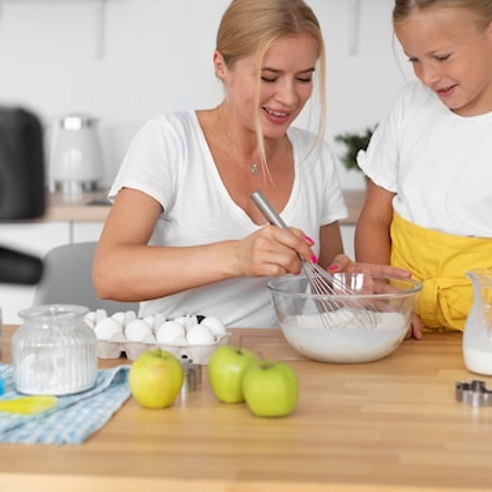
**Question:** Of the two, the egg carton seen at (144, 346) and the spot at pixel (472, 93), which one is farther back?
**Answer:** the spot at pixel (472, 93)

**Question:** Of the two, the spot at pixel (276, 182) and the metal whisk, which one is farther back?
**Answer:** the spot at pixel (276, 182)

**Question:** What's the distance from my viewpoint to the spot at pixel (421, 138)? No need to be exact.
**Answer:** 2.6 m

